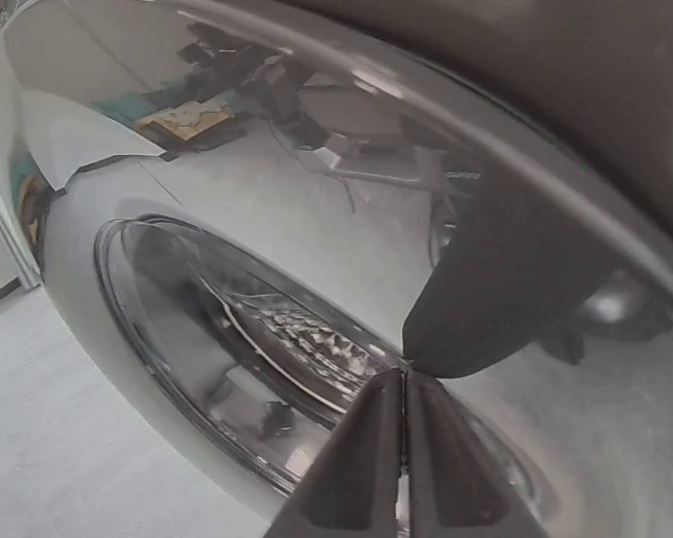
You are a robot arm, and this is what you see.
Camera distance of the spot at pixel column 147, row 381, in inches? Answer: It's roughly 12.4 inches from the lens.
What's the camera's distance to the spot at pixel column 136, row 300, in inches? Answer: 10.6 inches from the camera.
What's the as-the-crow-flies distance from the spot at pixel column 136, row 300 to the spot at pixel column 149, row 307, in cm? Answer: 1.2 centimetres
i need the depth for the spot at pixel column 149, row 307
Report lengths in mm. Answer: About 279 millimetres.
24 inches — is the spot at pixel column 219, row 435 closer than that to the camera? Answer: Yep.
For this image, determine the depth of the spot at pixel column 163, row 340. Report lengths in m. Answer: Close to 0.302 metres.
